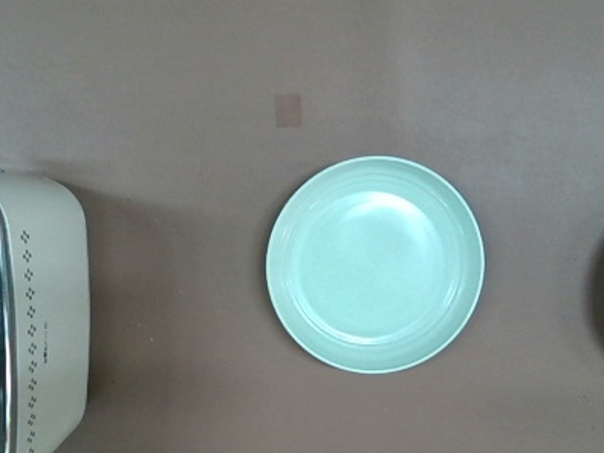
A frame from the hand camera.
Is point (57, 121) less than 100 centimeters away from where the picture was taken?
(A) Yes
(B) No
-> A
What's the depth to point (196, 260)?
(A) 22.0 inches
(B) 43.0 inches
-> A
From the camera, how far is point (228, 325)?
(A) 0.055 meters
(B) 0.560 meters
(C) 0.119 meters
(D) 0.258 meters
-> B
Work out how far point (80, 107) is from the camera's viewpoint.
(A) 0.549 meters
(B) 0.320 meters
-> A
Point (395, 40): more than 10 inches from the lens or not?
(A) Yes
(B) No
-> A
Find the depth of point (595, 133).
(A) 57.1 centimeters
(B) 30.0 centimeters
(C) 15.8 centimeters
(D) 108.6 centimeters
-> A
